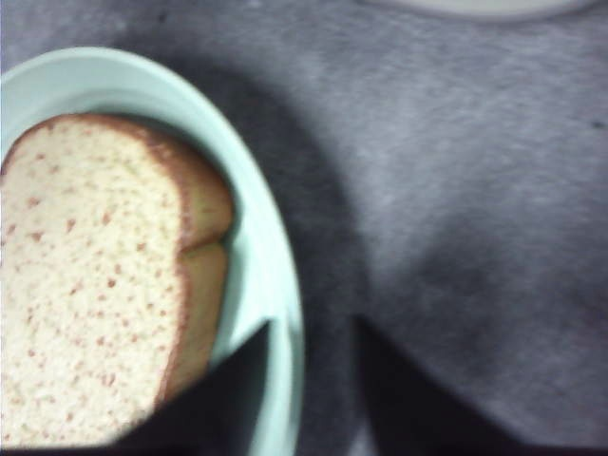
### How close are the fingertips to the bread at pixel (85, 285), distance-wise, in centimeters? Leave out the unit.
8.4

